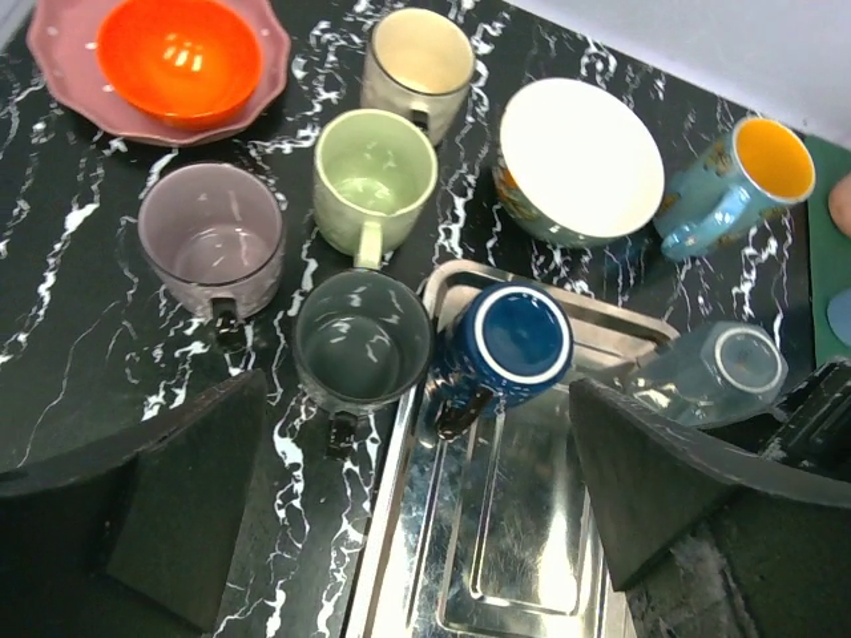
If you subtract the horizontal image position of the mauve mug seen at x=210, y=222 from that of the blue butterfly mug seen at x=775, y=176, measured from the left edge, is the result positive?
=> yes
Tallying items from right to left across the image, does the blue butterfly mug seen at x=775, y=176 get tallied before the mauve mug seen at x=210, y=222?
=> yes
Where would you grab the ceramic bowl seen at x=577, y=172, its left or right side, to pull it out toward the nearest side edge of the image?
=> right
